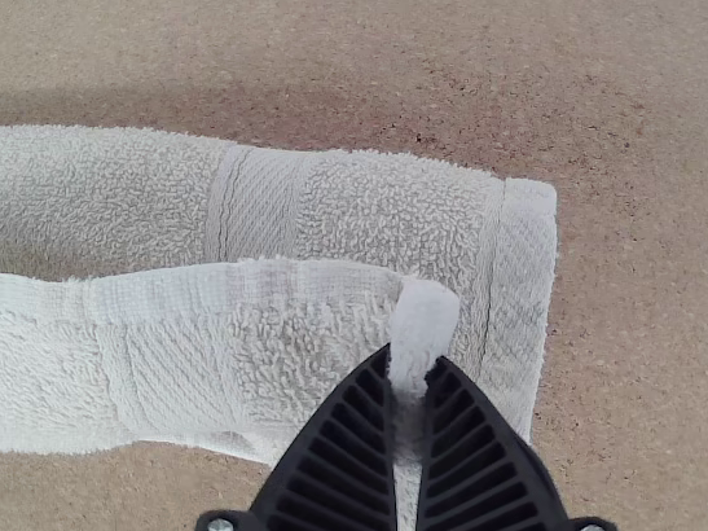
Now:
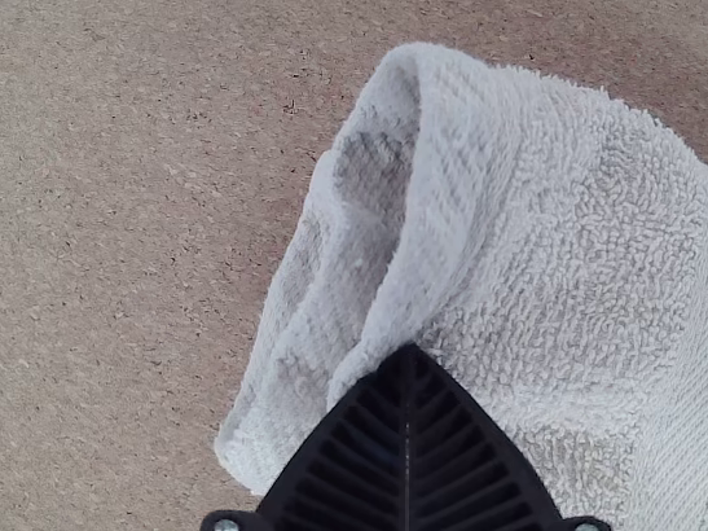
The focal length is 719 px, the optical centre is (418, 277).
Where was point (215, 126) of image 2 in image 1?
out of view
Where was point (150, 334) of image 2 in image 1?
out of view
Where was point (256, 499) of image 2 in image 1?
out of view
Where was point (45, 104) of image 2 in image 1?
out of view
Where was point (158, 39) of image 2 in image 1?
out of view
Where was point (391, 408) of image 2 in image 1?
moved
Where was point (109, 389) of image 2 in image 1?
out of view
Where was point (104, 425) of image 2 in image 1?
out of view
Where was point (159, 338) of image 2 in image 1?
out of view
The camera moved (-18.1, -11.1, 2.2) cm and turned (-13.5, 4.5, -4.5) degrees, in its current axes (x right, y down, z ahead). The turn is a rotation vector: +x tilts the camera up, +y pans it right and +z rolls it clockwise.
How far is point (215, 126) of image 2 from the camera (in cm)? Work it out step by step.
In image 1: out of view, so can't triangulate
Depth ≈ 15.6 cm
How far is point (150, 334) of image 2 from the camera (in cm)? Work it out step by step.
In image 1: out of view, so can't triangulate
Depth ≈ 15.3 cm
